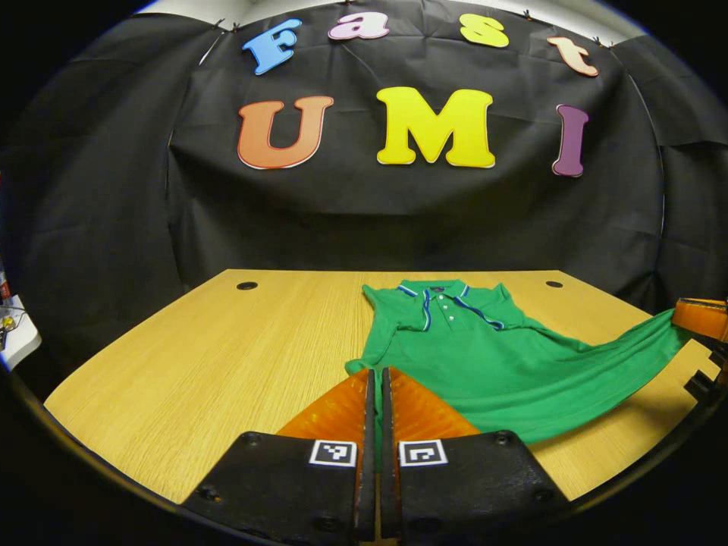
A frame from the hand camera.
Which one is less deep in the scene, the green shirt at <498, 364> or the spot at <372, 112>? The green shirt at <498, 364>.
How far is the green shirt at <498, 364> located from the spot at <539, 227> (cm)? 61.4 cm.
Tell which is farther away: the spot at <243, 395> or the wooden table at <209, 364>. The wooden table at <209, 364>.
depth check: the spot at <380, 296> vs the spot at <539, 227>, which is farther The spot at <539, 227>.
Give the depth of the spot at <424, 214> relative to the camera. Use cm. 64.1 cm.
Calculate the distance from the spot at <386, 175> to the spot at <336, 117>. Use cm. 26.4 cm.
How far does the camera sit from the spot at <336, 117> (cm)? 57.7 cm.
